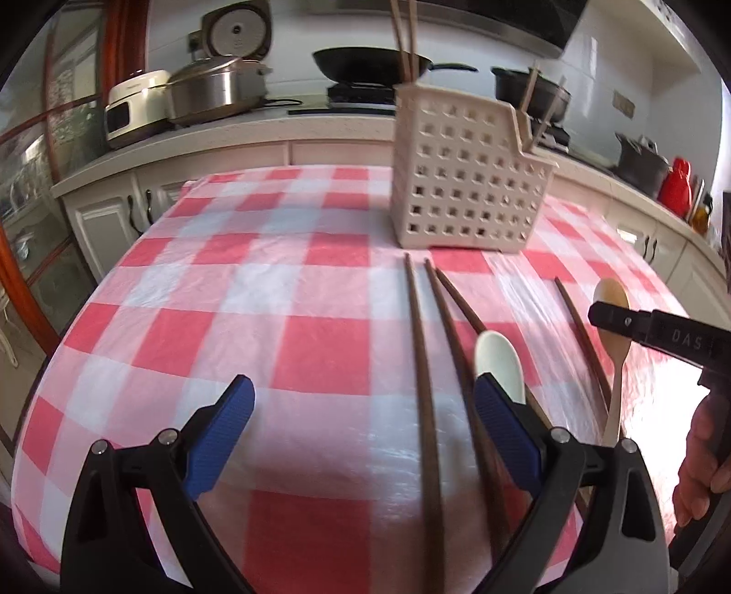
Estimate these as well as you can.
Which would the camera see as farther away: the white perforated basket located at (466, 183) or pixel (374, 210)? The farther one is pixel (374, 210).
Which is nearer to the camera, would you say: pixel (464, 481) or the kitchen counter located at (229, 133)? Going with pixel (464, 481).
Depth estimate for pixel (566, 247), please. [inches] I'd estimate 12 inches.
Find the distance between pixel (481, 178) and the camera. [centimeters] It's 21 centimeters away.
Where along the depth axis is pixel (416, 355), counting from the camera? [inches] Approximately 7 inches.
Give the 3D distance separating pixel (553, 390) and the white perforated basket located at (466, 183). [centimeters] Looks like 18 centimeters.
